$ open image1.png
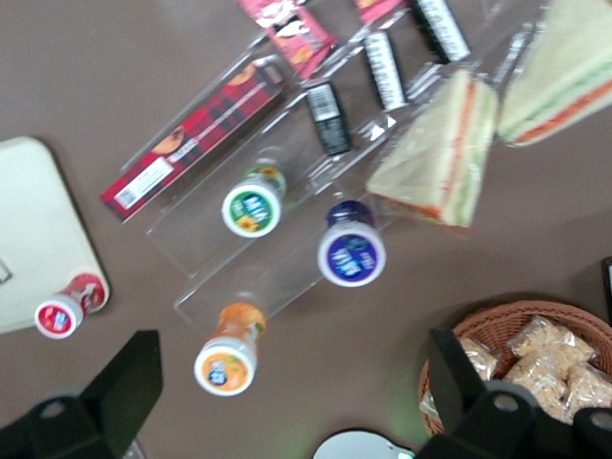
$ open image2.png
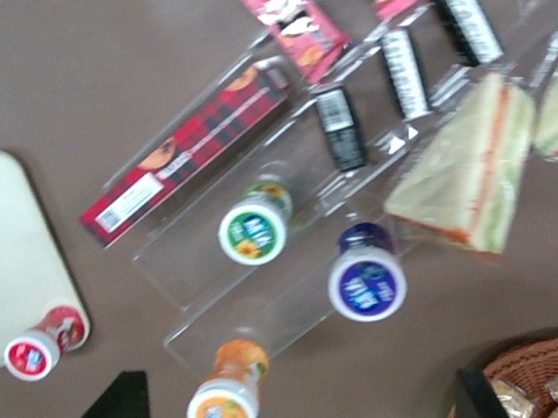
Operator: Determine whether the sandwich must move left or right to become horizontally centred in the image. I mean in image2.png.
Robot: left
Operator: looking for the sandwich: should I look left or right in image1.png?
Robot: right
